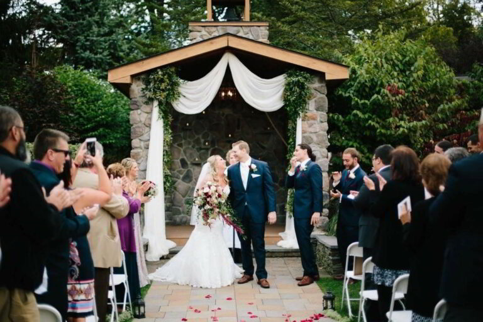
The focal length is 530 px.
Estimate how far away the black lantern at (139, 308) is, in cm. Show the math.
Endpoints: (138, 295), (140, 318)
True size ≈ 26.1 cm
Size in pixels = √((140 − 138)² + (318 − 295)²) = 23 px
Depth = focal length × true size / size in pixels = 530 × 26.1 / 23 = 601.4 cm
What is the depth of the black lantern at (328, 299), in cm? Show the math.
Endpoints: (328, 290), (328, 309)
True size ≈ 21.1 cm
Size in pixels = 309 − 290 = 19 px
Depth = focal length × true size / size in pixels = 530 × 21.1 / 19 = 588.6 cm
